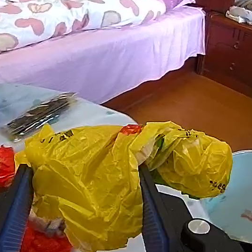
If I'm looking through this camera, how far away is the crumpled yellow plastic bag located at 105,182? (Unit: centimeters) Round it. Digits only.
11
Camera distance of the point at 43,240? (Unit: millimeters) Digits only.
238
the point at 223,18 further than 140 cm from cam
Yes
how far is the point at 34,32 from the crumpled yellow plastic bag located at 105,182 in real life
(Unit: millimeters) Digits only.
1093
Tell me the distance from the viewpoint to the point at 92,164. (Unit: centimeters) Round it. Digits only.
11
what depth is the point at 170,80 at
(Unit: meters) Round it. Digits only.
1.88
